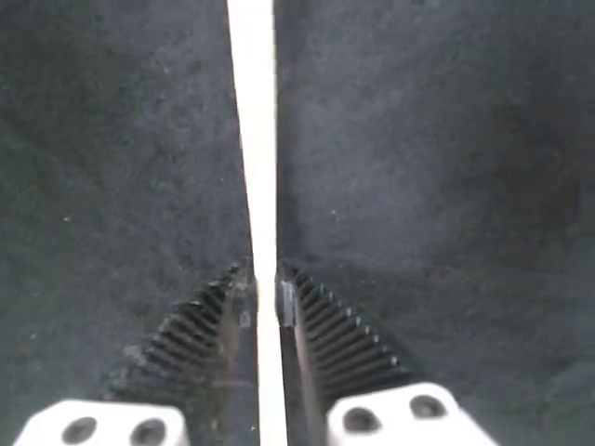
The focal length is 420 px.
Q1. Camera-to-chopstick at <252, 111> range? (in mm) Answer in a sentence.
A1. As far as I can tell, the chopstick at <252, 111> is 109 mm from the camera.

Q2. dist point <146, 148> to the chopstick at <252, 111>? (in mm) Answer in a sentence.
A2. The straight-line distance between point <146, 148> and the chopstick at <252, 111> is 30 mm.

Q3. how far is point <403, 86> from point <178, 268> in real life
(in mm) Answer in a sentence.
A3. A string stretched from point <178, 268> to point <403, 86> would measure 82 mm.

Q4. What's the depth to point <82, 216>? (in mm) Tell me briefly.
A4. The depth of point <82, 216> is 120 mm.

Q5. Tell me the distance from the camera to point <403, 86>. (in mm) Tell me briefly.
A5. Point <403, 86> appears at a camera distance of 109 mm.

Q6. distance from camera to point <146, 148>? (in mm) Answer in a sentence.
A6. The estimated depth of point <146, 148> from the camera is 112 mm.

Q7. Distance of point <178, 268> from camera < 200 mm? Write 1 for yes and 0 for no.
A7. 1

